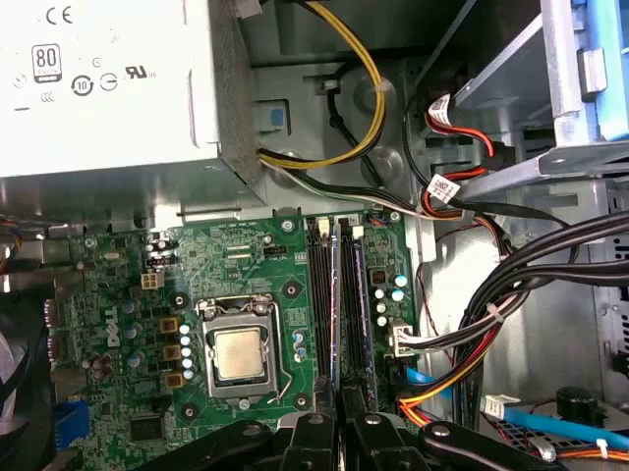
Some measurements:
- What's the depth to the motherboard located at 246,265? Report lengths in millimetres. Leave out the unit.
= 263
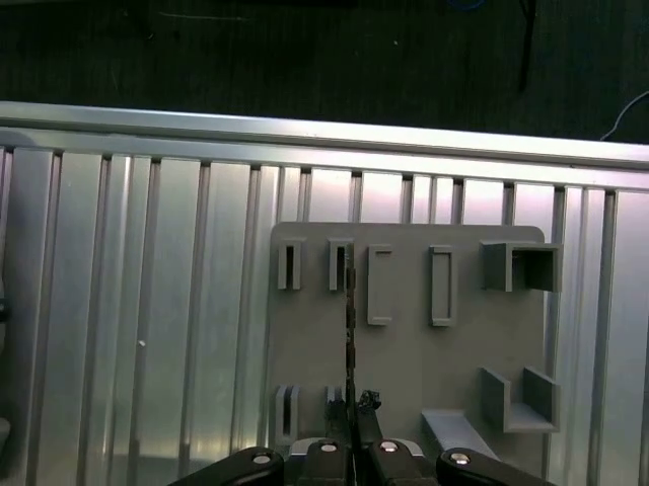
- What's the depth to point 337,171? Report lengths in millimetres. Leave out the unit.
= 312
